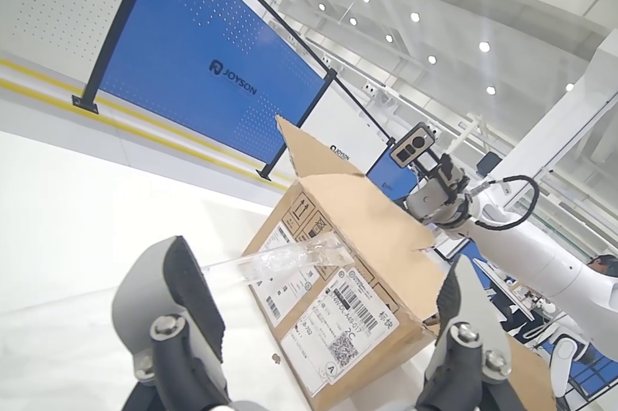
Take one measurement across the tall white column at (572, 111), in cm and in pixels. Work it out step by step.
Physical size ≈ 63.1 cm
Edge pixels: (559, 100), (591, 128)
Size in pixels = √((591 − 559)² + (128 − 100)²) = 43 px
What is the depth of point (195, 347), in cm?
8.0
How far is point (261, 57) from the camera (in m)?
2.015
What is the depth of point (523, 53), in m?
4.622
